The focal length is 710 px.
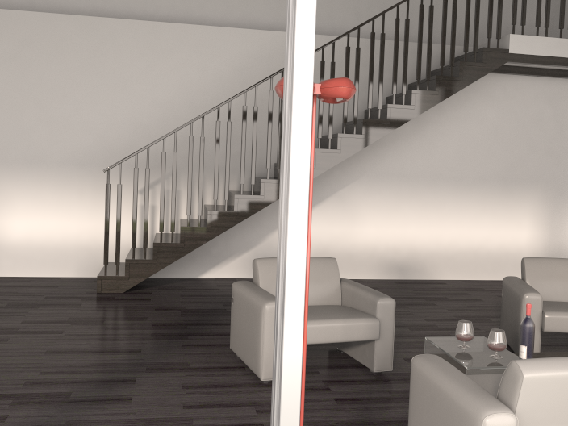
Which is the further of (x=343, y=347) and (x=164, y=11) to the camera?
(x=164, y=11)

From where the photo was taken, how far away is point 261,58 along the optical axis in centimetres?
859

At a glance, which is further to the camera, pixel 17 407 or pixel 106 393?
pixel 106 393

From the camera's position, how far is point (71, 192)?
8.39 m

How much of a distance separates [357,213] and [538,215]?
247 cm

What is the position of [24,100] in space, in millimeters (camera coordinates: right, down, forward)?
(-2917, -1272, 8243)

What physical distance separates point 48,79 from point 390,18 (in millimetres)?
4576

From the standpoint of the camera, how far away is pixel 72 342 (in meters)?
5.53

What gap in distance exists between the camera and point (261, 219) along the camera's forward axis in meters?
8.73

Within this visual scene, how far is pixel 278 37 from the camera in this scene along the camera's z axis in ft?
28.2

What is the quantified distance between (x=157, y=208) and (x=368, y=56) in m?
3.16

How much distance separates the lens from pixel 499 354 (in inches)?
163

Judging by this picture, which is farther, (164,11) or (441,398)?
(164,11)

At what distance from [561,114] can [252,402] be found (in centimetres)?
671

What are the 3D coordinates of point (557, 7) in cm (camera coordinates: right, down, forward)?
(385, -290, 980)

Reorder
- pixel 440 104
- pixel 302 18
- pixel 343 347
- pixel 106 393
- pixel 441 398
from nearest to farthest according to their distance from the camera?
pixel 302 18 → pixel 441 398 → pixel 106 393 → pixel 343 347 → pixel 440 104

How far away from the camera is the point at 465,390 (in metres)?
2.82

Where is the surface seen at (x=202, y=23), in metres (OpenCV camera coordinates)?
(-1.07, -2.49, 9.44)

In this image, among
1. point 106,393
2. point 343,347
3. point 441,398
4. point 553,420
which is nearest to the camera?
point 553,420

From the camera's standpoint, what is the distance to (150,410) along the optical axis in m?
4.10

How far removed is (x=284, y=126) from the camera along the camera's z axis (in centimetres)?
202

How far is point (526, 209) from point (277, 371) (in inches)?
311

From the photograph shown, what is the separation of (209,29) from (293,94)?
687 cm
